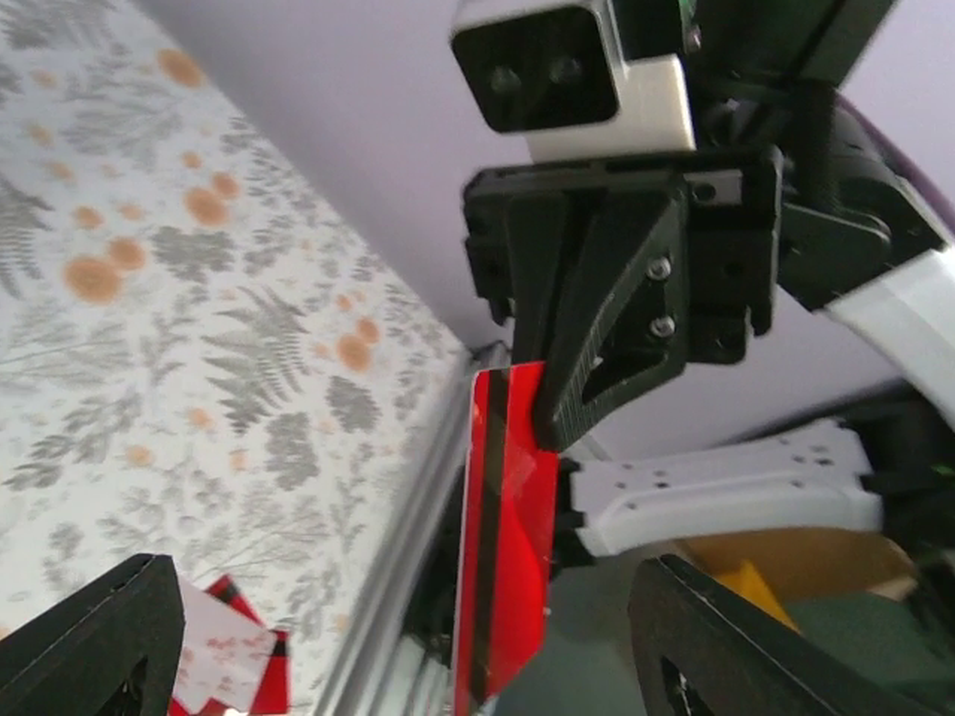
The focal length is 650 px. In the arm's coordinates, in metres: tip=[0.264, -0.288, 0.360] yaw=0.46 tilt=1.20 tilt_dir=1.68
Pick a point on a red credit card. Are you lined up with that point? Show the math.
Red credit card: at (511, 476)
Spot straight below the gripper: left of the image
Error right in the image ≈ 0.054 m
Error up in the image ≈ 0.044 m
Image right, in the arm's axes = (cos(yaw), sin(yaw)) = (cos(0.46), sin(0.46)) = (0.896, 0.444)
Image up, in the arm's axes = (-sin(yaw), cos(yaw)) = (-0.444, 0.896)
Move = error right * image right + error up * image up = 0.054 * (0.896, 0.444) + 0.044 * (-0.444, 0.896) = (0.029, 0.063) m
New position = tip + move = (0.264, -0.288) + (0.029, 0.063) = (0.293, -0.225) m
Distance to move = sqrt(0.029^2 + 0.063^2) = 0.069 m
Lined up (within 0.02 m)? 0.069 >= 0.02, so no
